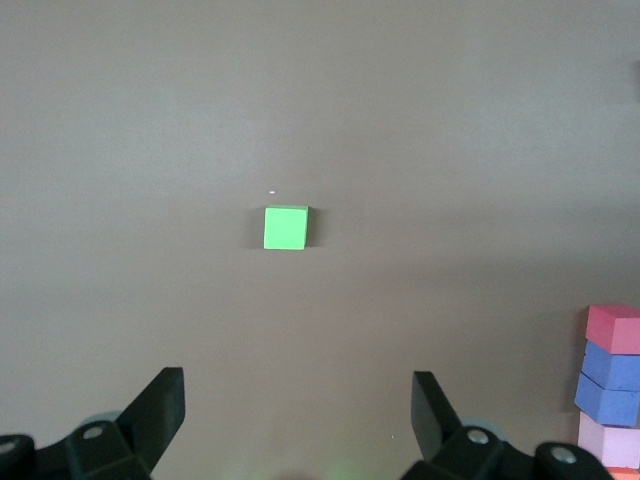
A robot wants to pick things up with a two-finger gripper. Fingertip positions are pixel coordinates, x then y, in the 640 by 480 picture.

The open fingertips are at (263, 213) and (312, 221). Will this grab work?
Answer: Yes

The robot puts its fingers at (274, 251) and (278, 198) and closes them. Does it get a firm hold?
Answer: Yes

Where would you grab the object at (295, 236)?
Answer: [[261, 223], [313, 226]]

